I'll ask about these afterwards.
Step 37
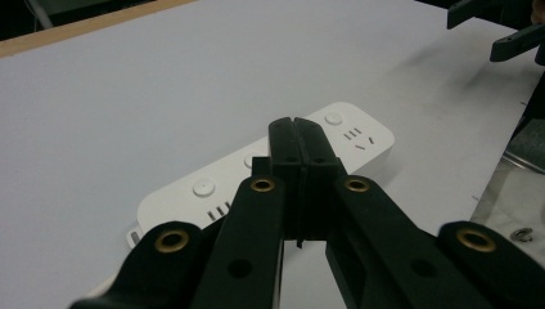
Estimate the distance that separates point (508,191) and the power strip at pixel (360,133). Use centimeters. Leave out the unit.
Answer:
18.2
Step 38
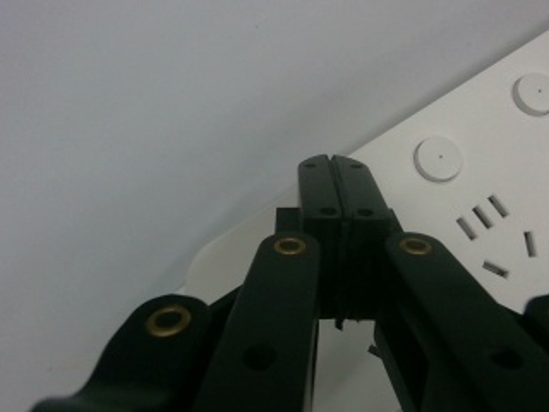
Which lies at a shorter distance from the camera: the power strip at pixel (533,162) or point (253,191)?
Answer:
power strip at pixel (533,162)
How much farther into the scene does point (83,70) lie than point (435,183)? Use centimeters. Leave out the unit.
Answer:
5.2
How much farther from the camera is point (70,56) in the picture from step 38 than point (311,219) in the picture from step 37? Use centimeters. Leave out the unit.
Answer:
8.0
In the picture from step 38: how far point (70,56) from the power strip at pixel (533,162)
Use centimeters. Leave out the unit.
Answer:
18.6
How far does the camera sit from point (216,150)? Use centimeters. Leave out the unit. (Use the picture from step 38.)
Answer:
15.2
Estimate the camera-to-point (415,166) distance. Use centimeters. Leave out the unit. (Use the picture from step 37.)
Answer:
25.3
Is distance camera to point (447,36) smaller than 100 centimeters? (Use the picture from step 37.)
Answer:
yes
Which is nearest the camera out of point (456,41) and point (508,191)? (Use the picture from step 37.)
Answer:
point (508,191)
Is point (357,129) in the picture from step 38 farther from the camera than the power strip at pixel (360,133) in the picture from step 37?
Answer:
no
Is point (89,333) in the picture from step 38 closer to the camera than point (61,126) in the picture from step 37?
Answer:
yes
